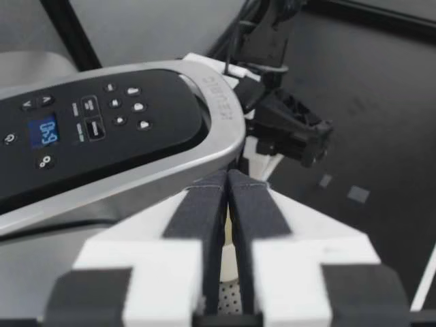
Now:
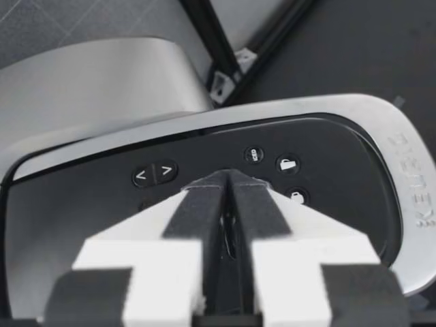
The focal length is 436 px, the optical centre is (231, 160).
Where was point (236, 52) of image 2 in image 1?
hidden
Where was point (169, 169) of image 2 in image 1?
[49, 98]
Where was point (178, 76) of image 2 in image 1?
[65, 72]
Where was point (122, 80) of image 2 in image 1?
[22, 74]
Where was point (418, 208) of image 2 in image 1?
[221, 111]
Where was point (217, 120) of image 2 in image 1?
[86, 75]
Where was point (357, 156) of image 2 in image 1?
[181, 86]
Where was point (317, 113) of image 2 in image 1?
[156, 69]
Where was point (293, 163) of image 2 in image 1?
[136, 90]
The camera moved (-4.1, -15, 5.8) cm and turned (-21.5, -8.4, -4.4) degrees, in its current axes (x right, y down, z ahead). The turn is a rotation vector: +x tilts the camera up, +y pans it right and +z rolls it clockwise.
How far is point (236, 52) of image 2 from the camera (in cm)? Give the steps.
In image 1: hidden, so can't triangulate
Estimated depth ≈ 50.7 cm
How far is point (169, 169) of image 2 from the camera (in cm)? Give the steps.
In image 1: (49, 98)
Lens distortion: small
Corrected for the turn = (49, 98) rotated by (21.5, 8.4, 4.4) degrees = (113, -93)
Shift in y = -93 − 169 = -262 px
Pixels from centre = -93 − 160 = -253 px
Depth = (focal length × move down − pixels from centre × move ahead) ÷ shift = (436 × (-15) − (-253) × 5.8) ÷ (-262) = (-6540 − (-1467.4)) ÷ (-262) = -5072.6 ÷ (-262) = 19.4 cm
